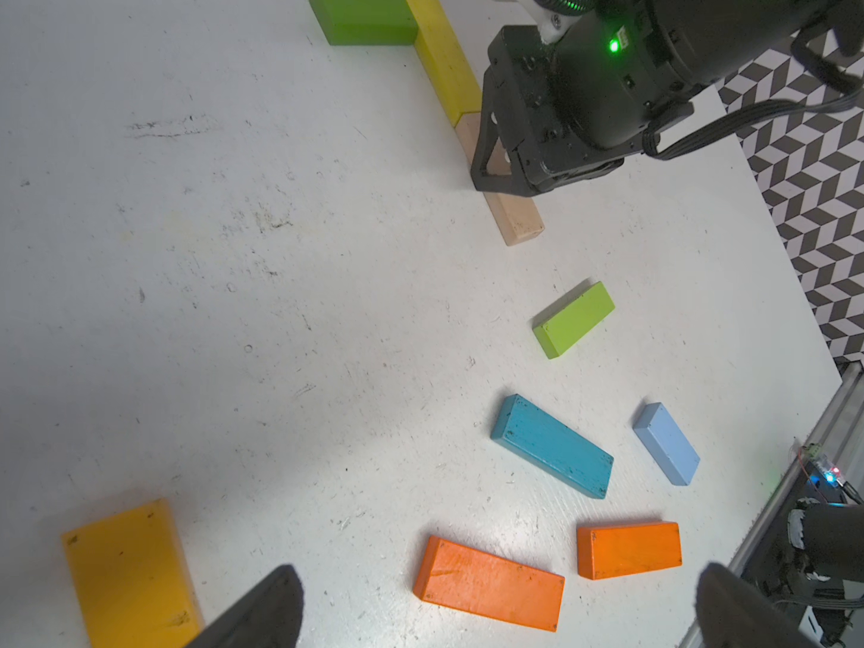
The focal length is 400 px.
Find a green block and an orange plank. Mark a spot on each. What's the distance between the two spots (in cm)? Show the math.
Green block: pixel (362, 12), depth ≈ 25.5 cm
Orange plank: pixel (469, 580), depth ≈ 21.7 cm
Gap in the image plane ≈ 32.6 cm
Depth gap = 25.5 − 21.7 = 3.8 cm
Straight-line distance = √(gap in the image plane² + depth gap²) = √(32.6² + 3.8²) = 32.8 cm
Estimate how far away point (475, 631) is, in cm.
22.4
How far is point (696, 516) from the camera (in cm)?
33.5
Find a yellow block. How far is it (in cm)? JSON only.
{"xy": [124, 553], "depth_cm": 15.1}
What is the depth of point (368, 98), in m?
0.26
